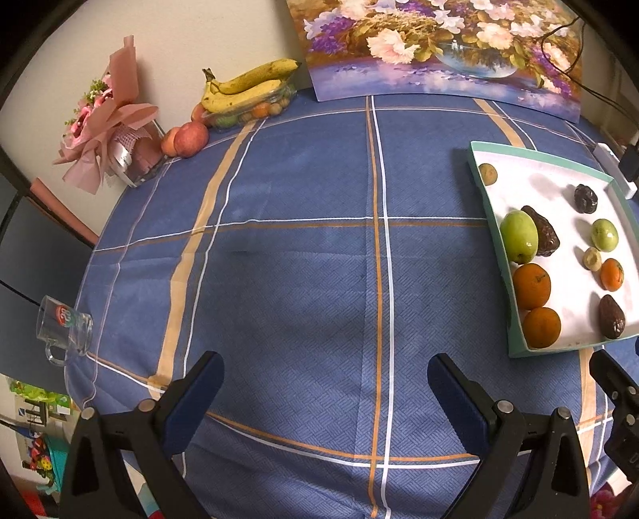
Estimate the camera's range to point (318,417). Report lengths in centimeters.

about 16.8cm

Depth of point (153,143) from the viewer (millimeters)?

about 387mm

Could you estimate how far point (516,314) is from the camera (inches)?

about 5.3in

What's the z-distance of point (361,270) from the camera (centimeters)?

about 21.1cm

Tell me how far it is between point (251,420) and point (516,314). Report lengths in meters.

about 0.225m

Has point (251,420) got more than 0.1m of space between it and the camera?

yes

